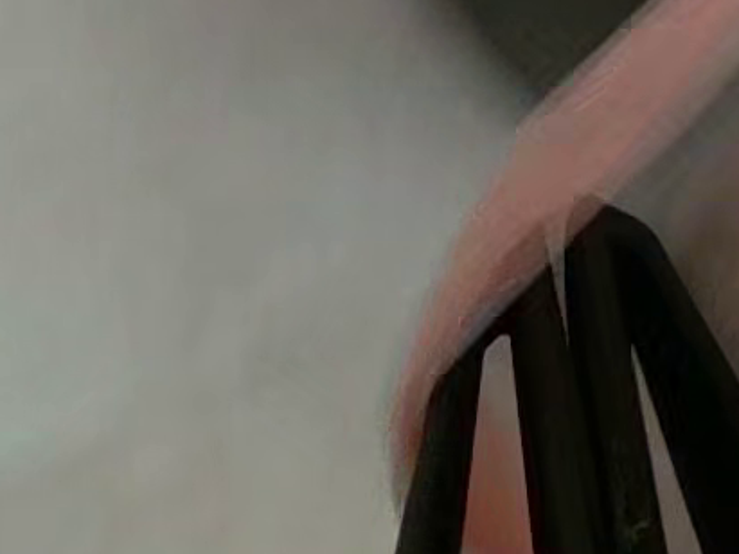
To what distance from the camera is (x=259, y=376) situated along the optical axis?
0.352m

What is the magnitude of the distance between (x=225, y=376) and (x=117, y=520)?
58 mm

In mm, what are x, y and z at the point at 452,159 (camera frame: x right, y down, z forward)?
(25, -34, 336)

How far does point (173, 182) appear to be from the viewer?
314 mm

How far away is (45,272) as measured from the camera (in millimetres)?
316

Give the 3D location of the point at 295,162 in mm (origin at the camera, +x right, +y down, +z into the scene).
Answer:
(-19, -31, 321)

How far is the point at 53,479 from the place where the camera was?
1.140 ft

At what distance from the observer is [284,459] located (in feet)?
1.214

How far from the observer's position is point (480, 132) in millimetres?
335

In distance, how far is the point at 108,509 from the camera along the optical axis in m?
0.359

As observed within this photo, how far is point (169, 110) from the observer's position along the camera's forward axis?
0.304 meters

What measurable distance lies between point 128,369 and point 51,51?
0.095 m

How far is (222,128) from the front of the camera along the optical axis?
31.0 centimetres

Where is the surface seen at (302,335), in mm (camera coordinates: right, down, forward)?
(-19, 17, 350)
